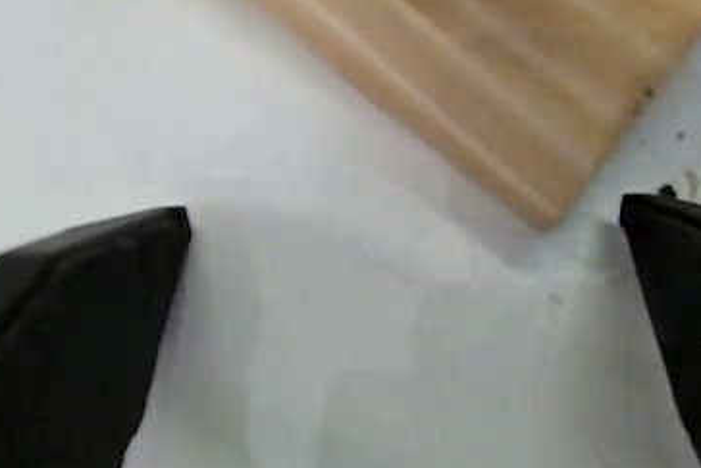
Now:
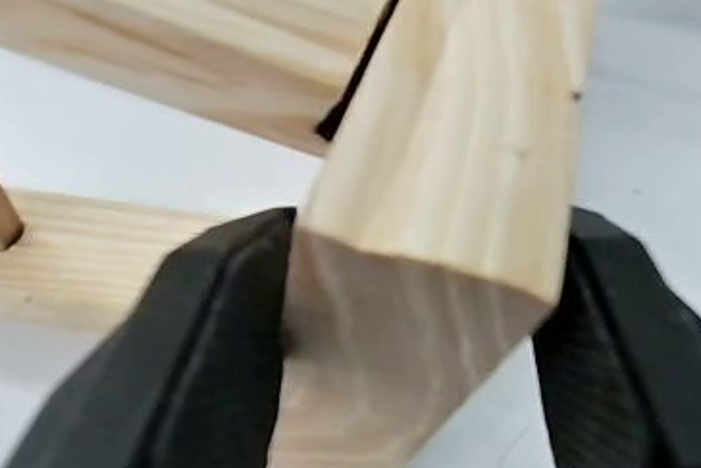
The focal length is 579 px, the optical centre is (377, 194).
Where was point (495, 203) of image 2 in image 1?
moved
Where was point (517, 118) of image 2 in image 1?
moved
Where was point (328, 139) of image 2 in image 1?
on the gripper
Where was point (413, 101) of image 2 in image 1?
moved
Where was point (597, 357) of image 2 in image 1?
on the gripper
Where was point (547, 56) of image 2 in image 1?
moved
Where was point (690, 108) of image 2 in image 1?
out of view
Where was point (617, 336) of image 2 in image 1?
on the gripper
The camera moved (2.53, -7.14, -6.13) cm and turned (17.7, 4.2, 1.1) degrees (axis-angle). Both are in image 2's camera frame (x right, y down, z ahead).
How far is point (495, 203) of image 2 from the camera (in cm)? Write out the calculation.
Match in image 1: it moved, so can't triangulate
Estimated depth ≈ 6.7 cm
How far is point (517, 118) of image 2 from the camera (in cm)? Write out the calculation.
Match in image 1: it moved, so can't triangulate
Estimated depth ≈ 7.3 cm
